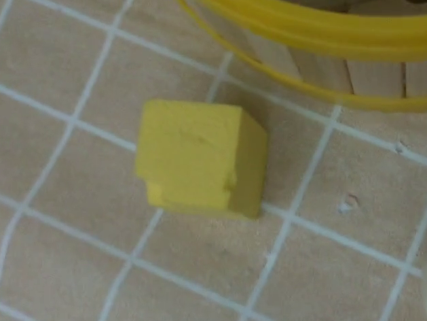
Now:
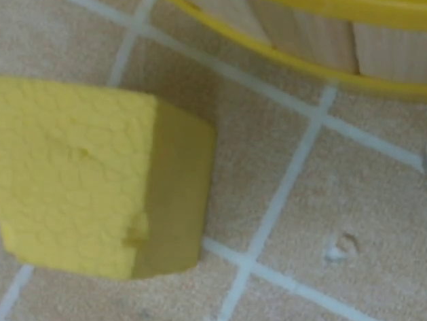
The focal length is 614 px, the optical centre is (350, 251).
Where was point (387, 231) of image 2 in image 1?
[376, 191]
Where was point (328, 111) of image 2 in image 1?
[337, 120]
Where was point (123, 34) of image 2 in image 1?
[212, 80]
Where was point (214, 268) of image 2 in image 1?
[268, 221]
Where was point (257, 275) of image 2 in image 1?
[296, 223]
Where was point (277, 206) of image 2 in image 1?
[307, 179]
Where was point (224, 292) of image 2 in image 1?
[275, 234]
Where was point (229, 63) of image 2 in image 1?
[276, 94]
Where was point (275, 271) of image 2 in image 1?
[307, 219]
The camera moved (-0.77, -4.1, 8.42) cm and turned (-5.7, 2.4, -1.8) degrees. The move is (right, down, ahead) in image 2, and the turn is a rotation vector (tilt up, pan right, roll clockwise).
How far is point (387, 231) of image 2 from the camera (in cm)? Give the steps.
Same point in image 1: (376, 191)
Lens distortion: small
With the camera's turn undone = (376, 191) rotated by (5.7, -2.4, 1.8) degrees = (353, 129)
Parallax in y = 129 - 231 = -102 px
Pixels from centre = 129 - 251 = -122 px
Depth = (focal length × move down - pixels from centre × move ahead) / parallax = (614 × (-4.1) - (-122) × 8.42) / (-102) = (-2517.4 - (-1027.24)) / (-102) = -1490.16 / (-102) = 14.6 cm
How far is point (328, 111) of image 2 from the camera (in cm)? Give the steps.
Same point in image 1: (337, 120)
Lens distortion: small
With the camera's turn undone = (337, 120) rotated by (5.7, -2.4, 1.8) degrees = (316, 53)
Parallax in y = 53 - 111 = -58 px
Pixels from centre = 53 - 251 = -198 px
Depth = (focal length × move down - pixels from centre × move ahead) / parallax = (614 × (-4.1) - (-198) × 8.42) / (-58) = (-2517.4 - (-1667.16)) / (-58) = -850.24 / (-58) = 14.7 cm
